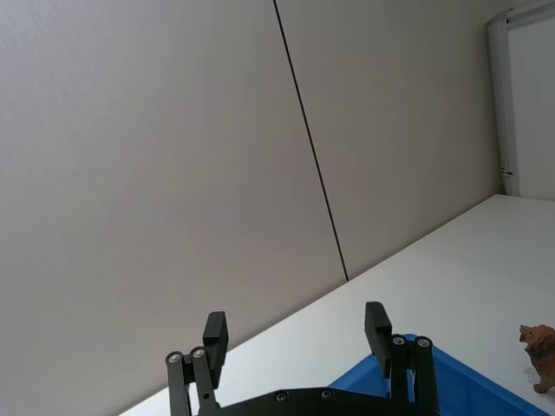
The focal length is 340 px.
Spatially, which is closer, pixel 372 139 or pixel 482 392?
pixel 482 392

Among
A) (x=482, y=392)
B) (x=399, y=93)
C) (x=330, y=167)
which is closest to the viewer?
(x=482, y=392)

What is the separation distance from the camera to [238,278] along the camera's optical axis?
1.716 ft

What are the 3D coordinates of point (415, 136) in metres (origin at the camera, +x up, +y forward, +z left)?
(0.124, 0.635, -0.255)

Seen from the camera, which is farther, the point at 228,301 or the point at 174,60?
the point at 228,301

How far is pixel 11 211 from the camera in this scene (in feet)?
1.269

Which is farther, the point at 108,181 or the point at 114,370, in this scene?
the point at 114,370

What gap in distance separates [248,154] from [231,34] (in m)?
0.165

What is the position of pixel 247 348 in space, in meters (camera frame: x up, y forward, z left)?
(-0.219, 0.510, 0.047)

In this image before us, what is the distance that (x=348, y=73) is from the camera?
1.805ft

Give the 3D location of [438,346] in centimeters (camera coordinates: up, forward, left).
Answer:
(-17.9, 42.3, -19.9)

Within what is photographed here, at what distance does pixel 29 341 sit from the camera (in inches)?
16.28

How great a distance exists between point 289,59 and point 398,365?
458mm

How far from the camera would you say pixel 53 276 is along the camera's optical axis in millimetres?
415

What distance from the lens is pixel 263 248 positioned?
21.02 inches

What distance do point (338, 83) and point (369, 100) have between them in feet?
0.223

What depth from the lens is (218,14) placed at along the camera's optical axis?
1.478ft

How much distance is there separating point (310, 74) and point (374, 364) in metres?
0.406

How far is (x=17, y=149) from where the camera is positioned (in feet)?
1.247

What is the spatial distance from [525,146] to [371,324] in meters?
0.699

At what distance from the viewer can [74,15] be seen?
0.384 m

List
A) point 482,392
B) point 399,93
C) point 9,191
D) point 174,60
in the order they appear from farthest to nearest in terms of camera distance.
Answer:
point 399,93
point 174,60
point 9,191
point 482,392

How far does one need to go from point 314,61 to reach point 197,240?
32.1 centimetres
